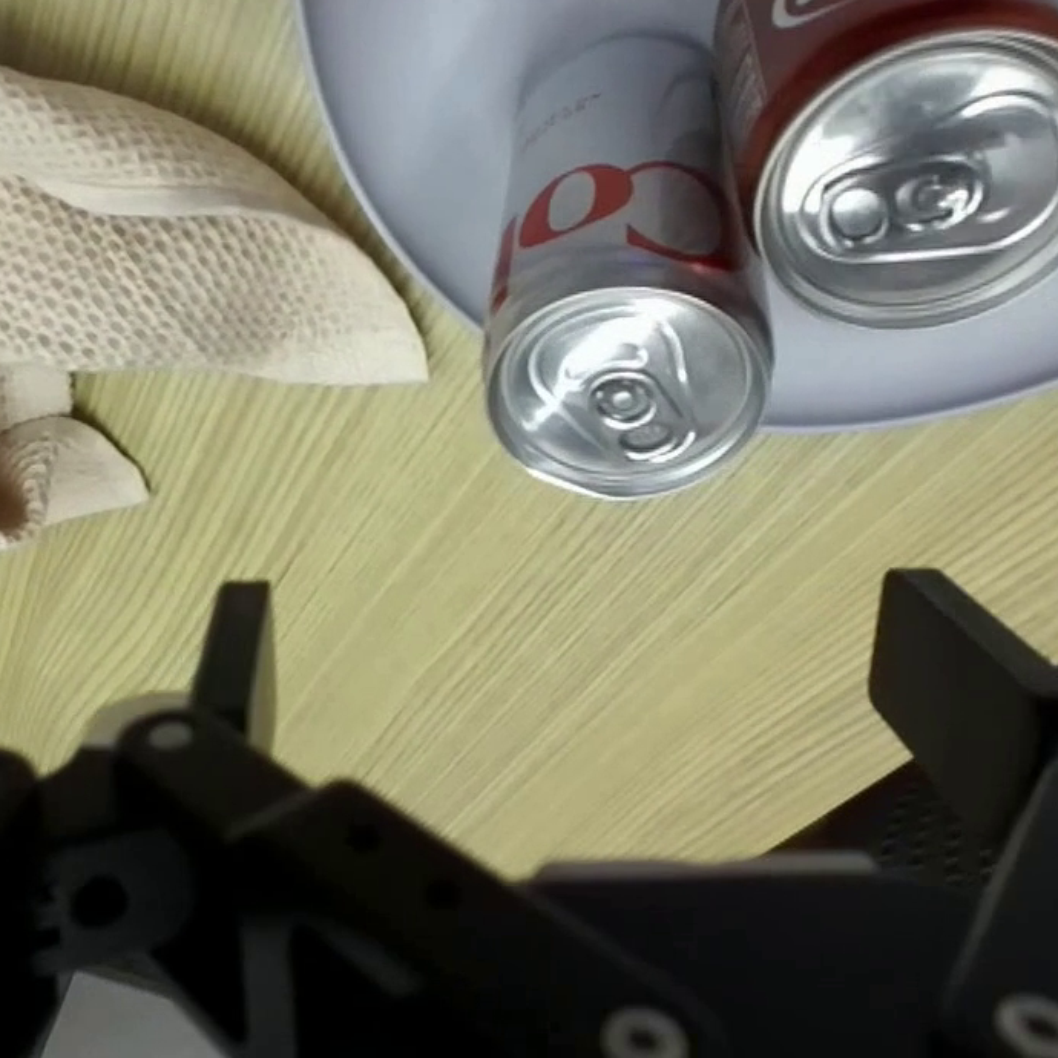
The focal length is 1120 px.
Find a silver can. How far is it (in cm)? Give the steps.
Pixel: (627, 278)
Endpoints: (496, 266), (745, 266)
Apparent size = 745 - 496 = 249 px
True size ~ 4.8 cm
Distance from the camera = focal length * true size / apparent size = 1120 * 4.8 / 249 = 21.6 cm
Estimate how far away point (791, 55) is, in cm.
18.2
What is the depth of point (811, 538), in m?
0.389
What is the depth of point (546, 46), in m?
0.275
